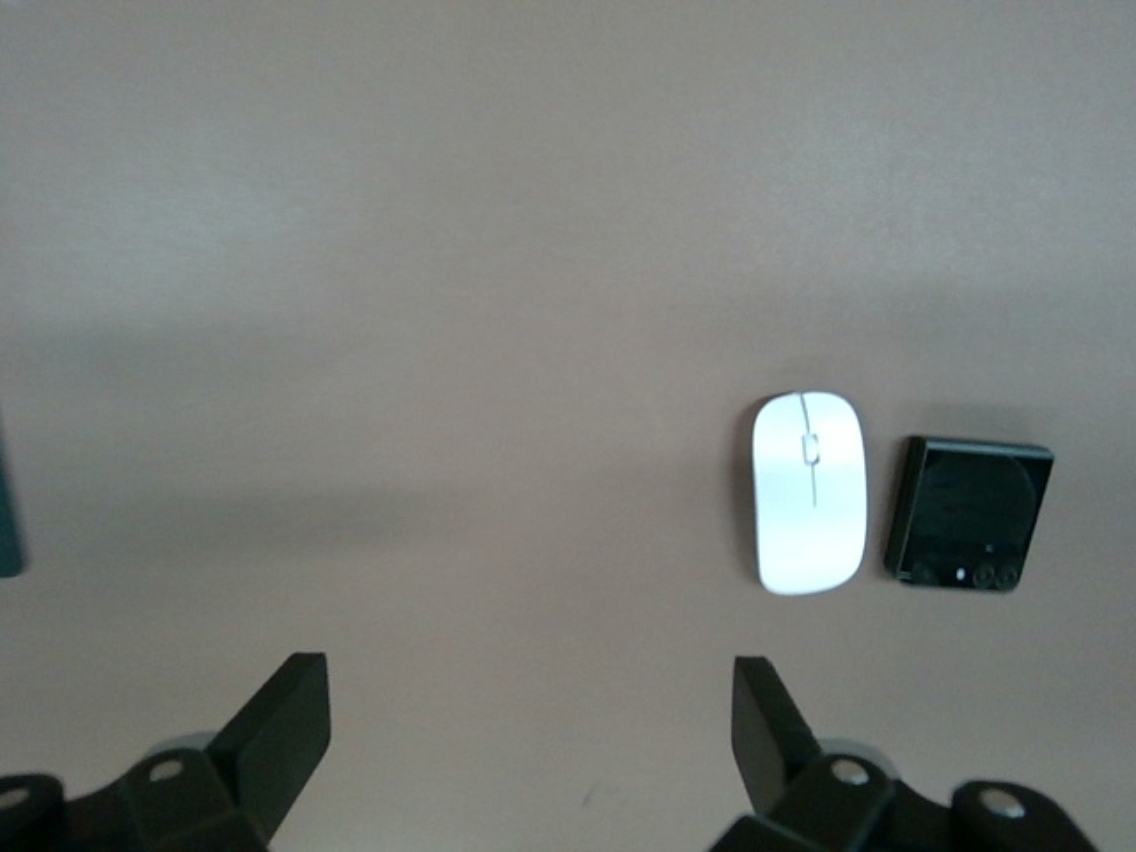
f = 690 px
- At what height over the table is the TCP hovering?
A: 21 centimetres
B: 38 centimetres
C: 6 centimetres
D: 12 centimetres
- A
